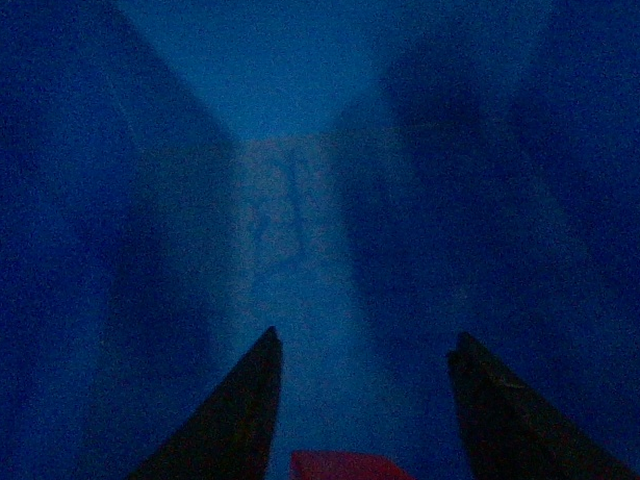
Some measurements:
[request] what depth is pixel column 379, row 44 at
[reply] 0.295 m.
[request] closer to camera: pixel column 557, row 457 or the dim blue container at pixel column 300, row 227?
[reply] Pixel column 557, row 457.
[request] What is the depth value of pixel column 290, row 316?
[reply] 0.245 m.
[request] Depth estimate for pixel column 282, row 233, please.
[reply] 0.282 m.
[request] Depth to pixel column 280, row 93, please.
[reply] 0.317 m.
